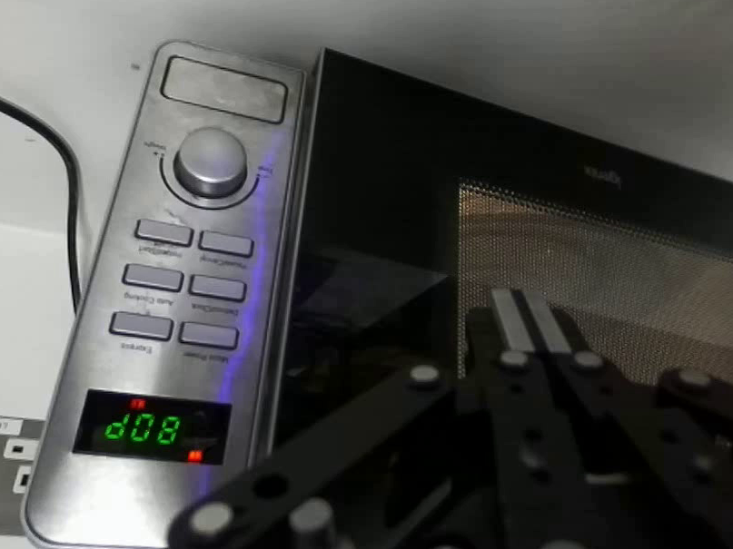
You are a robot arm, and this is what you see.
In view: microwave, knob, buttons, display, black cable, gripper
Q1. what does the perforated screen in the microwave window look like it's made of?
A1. Metal mesh

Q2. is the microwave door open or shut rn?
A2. Shut

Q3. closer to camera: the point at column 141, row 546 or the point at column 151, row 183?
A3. The nearer one is the point at column 141, row 546.

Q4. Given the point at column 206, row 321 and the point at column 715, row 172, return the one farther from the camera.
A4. The point at column 715, row 172 sits farther back.

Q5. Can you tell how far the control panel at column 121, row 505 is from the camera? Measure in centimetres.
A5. Maybe 24 cm.

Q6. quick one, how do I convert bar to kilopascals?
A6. Multiply by 100, since 1 bar is 100 kPa.

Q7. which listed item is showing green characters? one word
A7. Display

